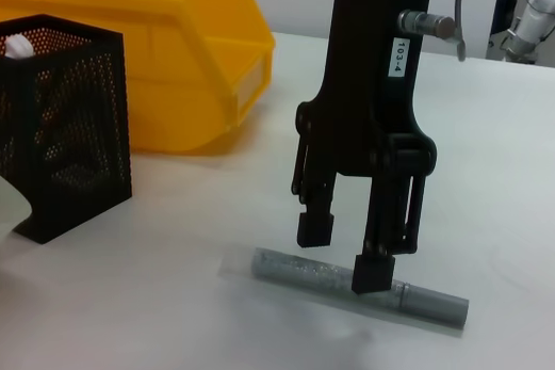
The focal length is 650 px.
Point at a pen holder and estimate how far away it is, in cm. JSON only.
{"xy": [42, 118], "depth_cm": 34.9}
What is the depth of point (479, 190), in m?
0.466
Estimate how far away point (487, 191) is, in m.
0.465
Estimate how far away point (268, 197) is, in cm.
43.9
